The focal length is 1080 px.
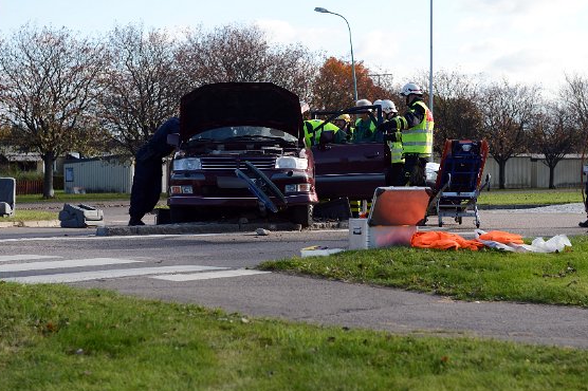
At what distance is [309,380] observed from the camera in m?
5.42

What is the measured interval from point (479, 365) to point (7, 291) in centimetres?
364

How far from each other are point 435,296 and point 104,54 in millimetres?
46834

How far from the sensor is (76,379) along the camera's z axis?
5.72m

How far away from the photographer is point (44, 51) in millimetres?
53174

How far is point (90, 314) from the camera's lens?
7027 millimetres

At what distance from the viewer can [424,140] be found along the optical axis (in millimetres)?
18347

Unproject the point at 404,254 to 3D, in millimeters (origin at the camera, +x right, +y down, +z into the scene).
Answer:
(1107, 588, 10794)

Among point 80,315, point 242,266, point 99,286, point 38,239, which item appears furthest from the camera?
point 38,239

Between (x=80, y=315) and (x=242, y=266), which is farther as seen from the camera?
(x=242, y=266)

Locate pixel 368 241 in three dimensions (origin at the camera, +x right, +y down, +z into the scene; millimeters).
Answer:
(807, 498, 11673)

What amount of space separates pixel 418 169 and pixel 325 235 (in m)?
3.04

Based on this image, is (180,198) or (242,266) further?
(180,198)

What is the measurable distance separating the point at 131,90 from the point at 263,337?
47576 millimetres

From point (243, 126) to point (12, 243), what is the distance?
4.54 metres

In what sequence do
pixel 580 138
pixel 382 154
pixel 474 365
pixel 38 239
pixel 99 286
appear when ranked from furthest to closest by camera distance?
1. pixel 580 138
2. pixel 382 154
3. pixel 38 239
4. pixel 99 286
5. pixel 474 365

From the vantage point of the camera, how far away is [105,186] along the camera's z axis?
66040 millimetres

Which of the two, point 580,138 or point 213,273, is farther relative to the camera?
point 580,138

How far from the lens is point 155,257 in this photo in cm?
1251

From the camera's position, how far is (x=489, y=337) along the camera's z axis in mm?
6793

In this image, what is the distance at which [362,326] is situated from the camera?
7.36 metres

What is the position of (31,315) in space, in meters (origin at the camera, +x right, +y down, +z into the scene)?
(-1.67, 0.76, 6.95)

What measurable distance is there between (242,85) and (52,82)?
3721cm
